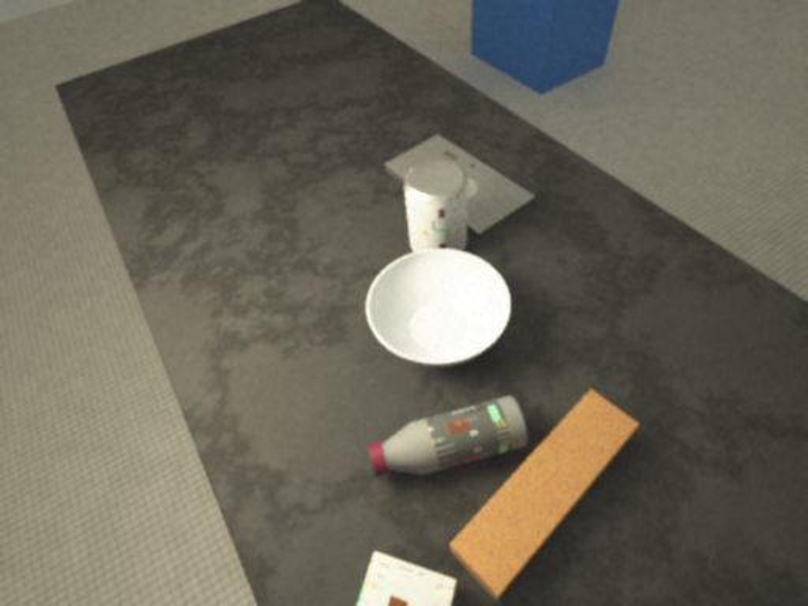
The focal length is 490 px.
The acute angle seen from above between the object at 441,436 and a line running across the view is 14 degrees.
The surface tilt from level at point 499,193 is 0 degrees.
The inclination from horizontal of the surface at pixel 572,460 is 0 degrees.
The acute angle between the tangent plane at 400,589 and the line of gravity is 90 degrees.
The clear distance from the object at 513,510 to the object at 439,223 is 240 millimeters.
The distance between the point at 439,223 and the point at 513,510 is 321 millimeters.
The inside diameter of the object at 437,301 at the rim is 152 millimeters.
